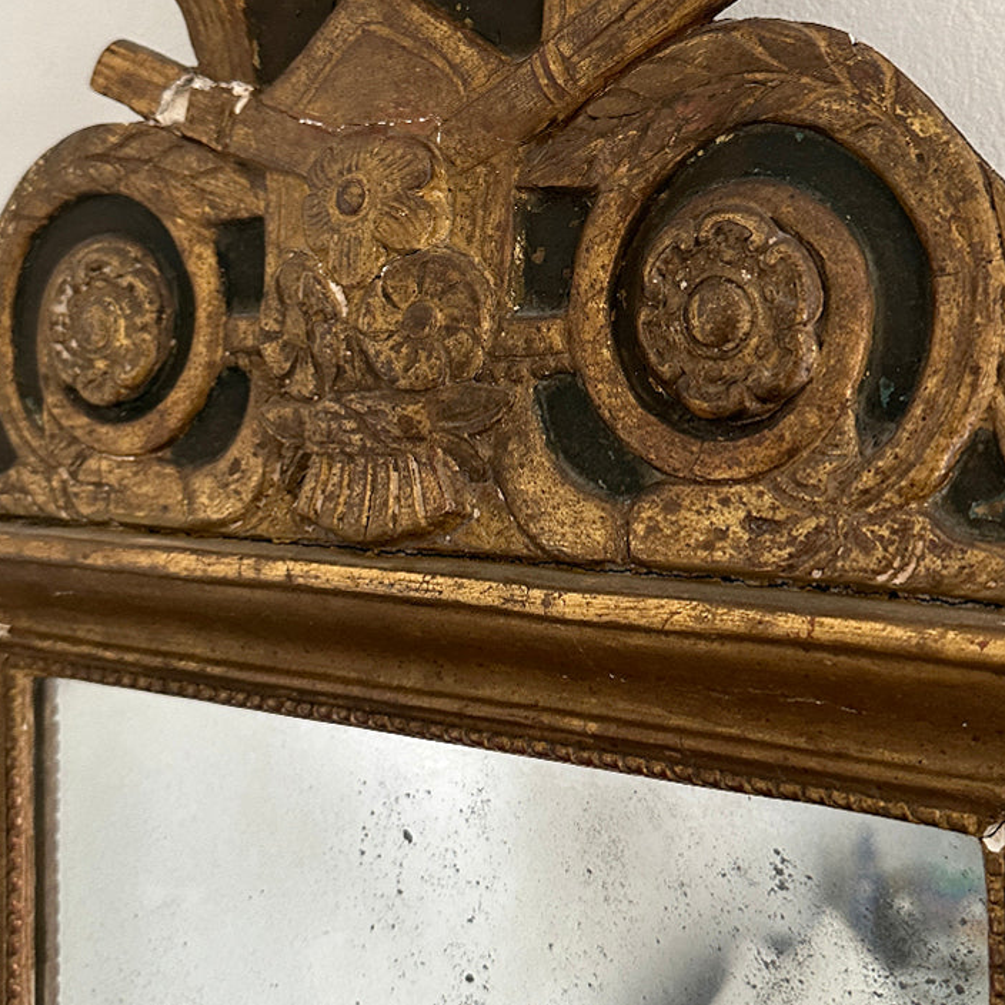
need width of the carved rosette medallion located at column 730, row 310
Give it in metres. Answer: Approx. 0.043 m
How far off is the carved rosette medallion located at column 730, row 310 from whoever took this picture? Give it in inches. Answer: Approx. 16.1 in
